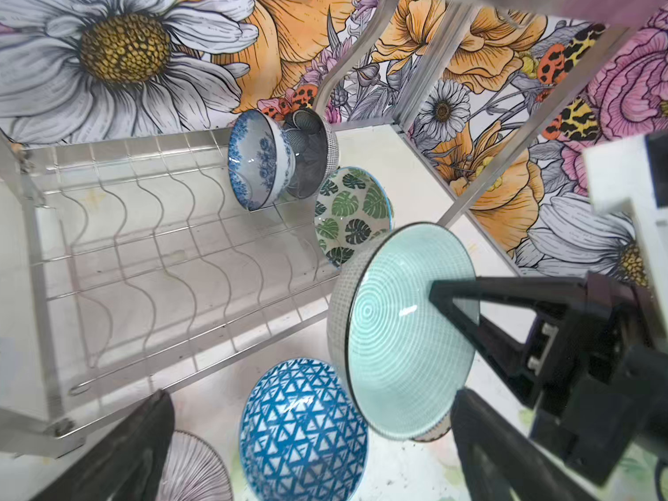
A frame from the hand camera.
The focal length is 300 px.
Q: Camera-to-point at (335, 318) range? Use cm.
A: approximately 15.5 cm
Q: Not the pixel distance, the real one: how far is the point at (318, 175) from the point at (259, 88)? Use cm.
A: approximately 20.5 cm
Q: Between the point at (527, 156) and the point at (175, 166), which is nearer the lens?
A: the point at (175, 166)
Q: How far away from the viewer does the point at (318, 175) sit? Use cm.
A: approximately 40.0 cm
Q: Estimate how far from the lens the point at (259, 88) is. Use cm.
A: approximately 48.2 cm
Q: Depth to the point at (80, 47), please. Use cm.
A: approximately 31.3 cm
Q: So how far away from us is the point at (273, 422) in this picture? Use cm.
A: approximately 29.9 cm
